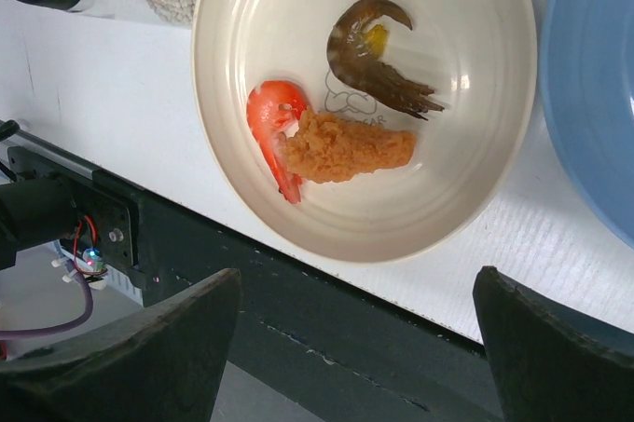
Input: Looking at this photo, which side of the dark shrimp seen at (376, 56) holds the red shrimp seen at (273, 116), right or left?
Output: Left
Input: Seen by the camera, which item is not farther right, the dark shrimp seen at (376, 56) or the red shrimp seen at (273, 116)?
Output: The red shrimp
